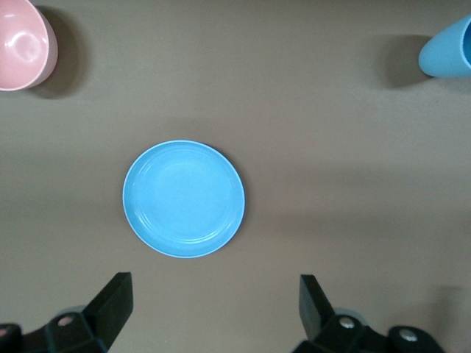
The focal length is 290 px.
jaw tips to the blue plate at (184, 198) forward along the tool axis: 0.318 m
